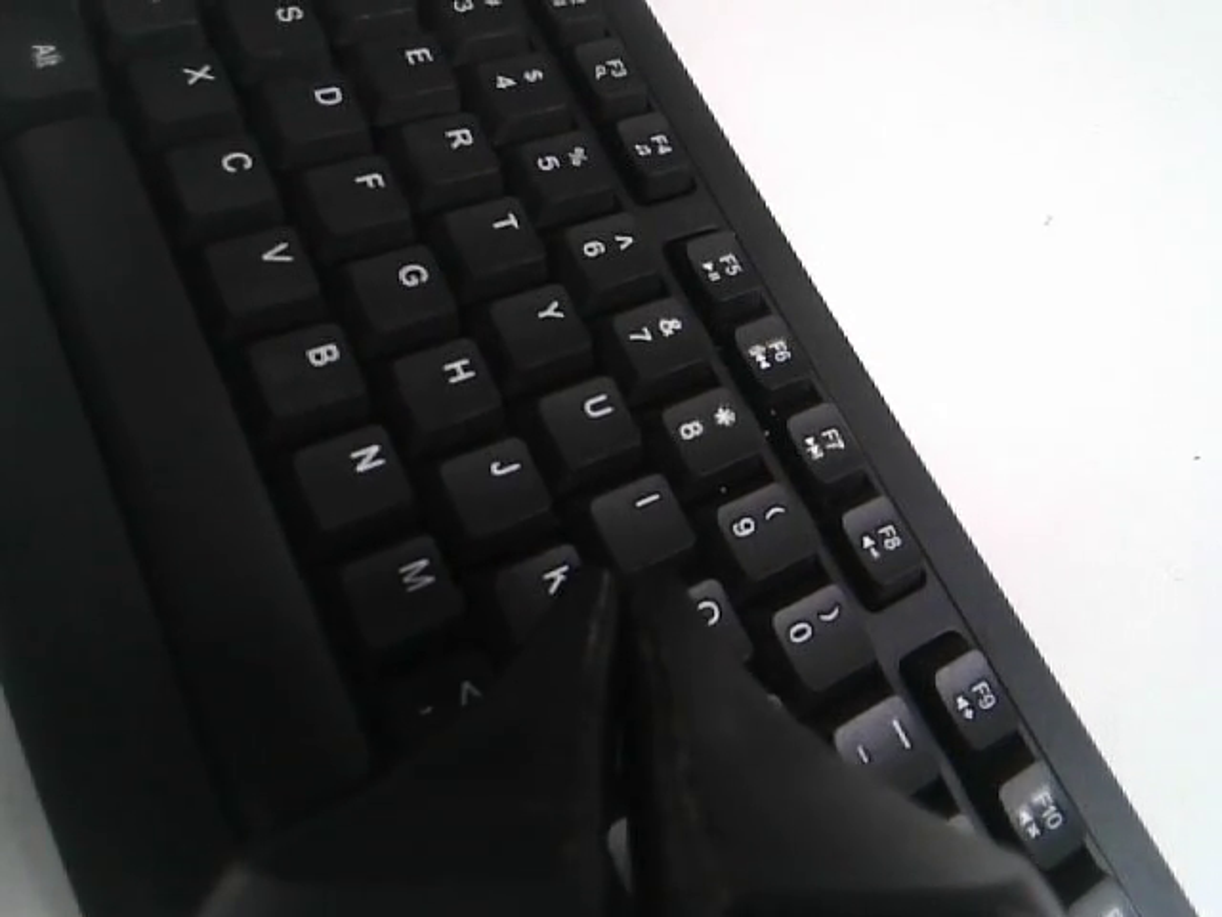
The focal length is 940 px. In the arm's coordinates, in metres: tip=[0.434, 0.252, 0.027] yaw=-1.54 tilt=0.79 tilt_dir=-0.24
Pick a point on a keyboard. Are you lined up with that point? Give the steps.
Keyboard: at (409, 314)
Going straight down, the gripper lands at: (580, 701)
Error right in the image ≈ -0.030 m
Error up in the image ≈ 0.060 m
Image right, in the arm's axes = (cos(yaw), sin(yaw)) = (cos(-1.54), sin(-1.54)) = (0.031, -1.000)
Image up, in the arm's axes = (-sin(yaw), cos(yaw)) = (1.000, 0.031)
Move = error right * image right + error up * image up = -0.030 * (0.031, -1.000) + 0.060 * (1.000, 0.031) = (0.059, 0.032) m
Goal = tip + move = (0.434, 0.252) + (0.059, 0.032) = (0.493, 0.284) m
Distance to move = sqrt(0.059^2 + 0.032^2) = 0.067 m
Lined up (within 0.02 m)? 0.067 >= 0.02, so no
